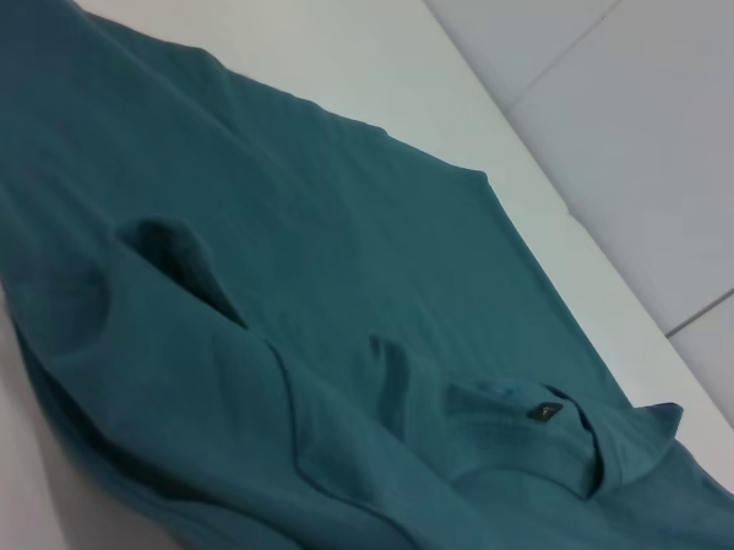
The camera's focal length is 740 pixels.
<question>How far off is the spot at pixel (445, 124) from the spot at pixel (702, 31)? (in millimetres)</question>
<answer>355</answer>
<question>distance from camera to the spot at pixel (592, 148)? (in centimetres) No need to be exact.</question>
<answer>98</answer>
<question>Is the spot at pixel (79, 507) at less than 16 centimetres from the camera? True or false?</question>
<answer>False</answer>
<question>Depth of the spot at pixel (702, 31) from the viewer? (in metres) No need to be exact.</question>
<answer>0.90</answer>
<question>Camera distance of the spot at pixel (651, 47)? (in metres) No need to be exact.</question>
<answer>0.94</answer>
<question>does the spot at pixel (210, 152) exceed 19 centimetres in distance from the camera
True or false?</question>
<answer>True</answer>
